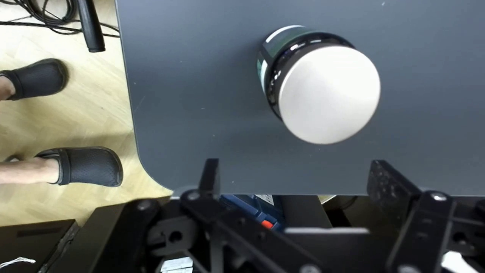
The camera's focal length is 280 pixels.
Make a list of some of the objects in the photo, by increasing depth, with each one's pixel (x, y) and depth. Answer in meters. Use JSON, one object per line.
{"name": "black cylindrical handle", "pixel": [91, 25], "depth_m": 0.404}
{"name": "black cable", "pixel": [51, 21], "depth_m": 0.888}
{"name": "blue tool case", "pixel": [268, 208], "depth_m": 0.981}

